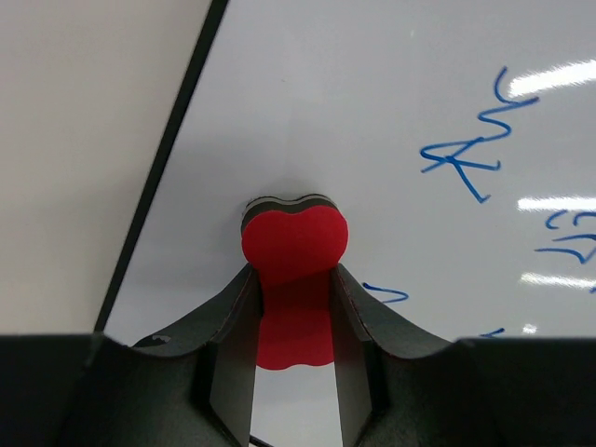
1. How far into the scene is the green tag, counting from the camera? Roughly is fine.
This image doesn't seem to have a green tag in it.
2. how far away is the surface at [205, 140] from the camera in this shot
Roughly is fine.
Approx. 5 in.
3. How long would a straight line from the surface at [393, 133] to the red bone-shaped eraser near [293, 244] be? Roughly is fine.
Approx. 2 in.
